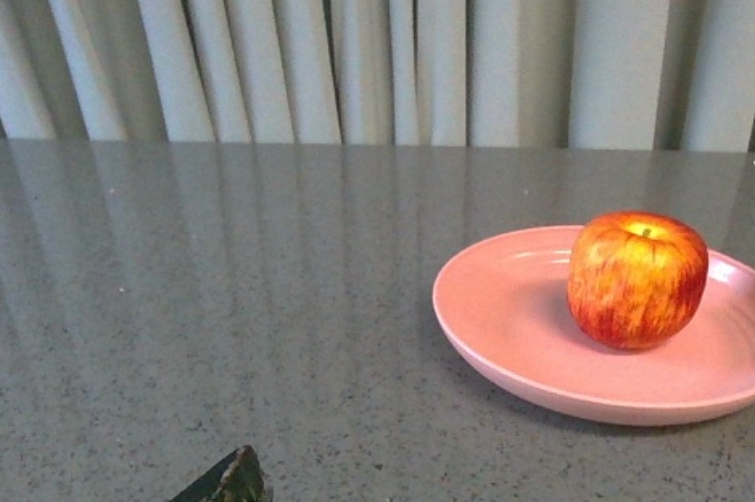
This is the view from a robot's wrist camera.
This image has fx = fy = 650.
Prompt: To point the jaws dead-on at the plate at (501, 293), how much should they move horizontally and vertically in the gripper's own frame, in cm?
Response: 1.4 right, 10.9 down

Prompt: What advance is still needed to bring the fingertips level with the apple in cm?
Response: 19.3

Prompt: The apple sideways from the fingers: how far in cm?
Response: 7.2 right

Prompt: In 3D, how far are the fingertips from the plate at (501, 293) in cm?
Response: 28.6

